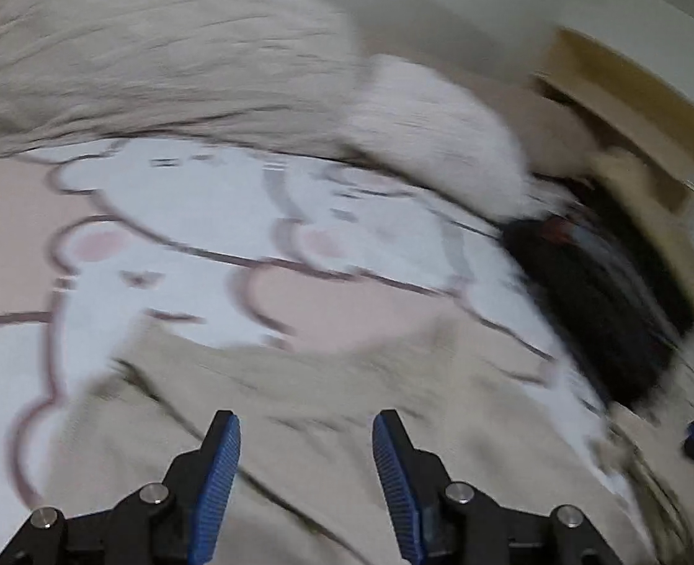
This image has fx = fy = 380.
z offset pixel (147, 17) from pixel (31, 266) = 169 millimetres
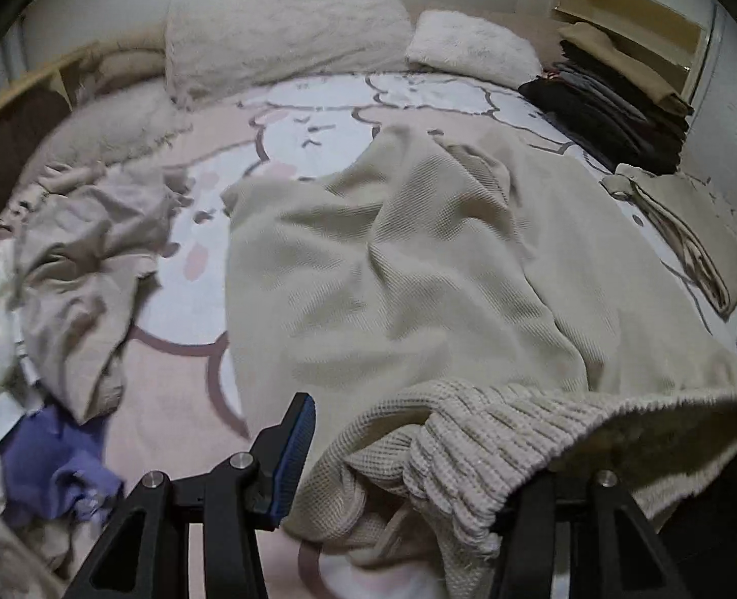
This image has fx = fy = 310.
z offset pixel (568, 250) from pixel (315, 355) = 63 millimetres
